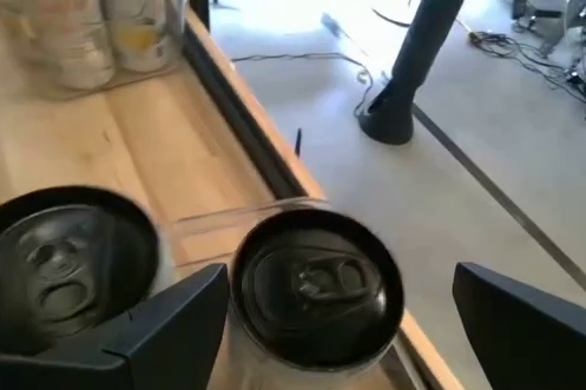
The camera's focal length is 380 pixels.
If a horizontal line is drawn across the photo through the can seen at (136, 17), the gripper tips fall below it.
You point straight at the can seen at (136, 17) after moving 6.7 in left and 3.9 in up.
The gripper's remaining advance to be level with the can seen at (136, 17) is 11.4 in.
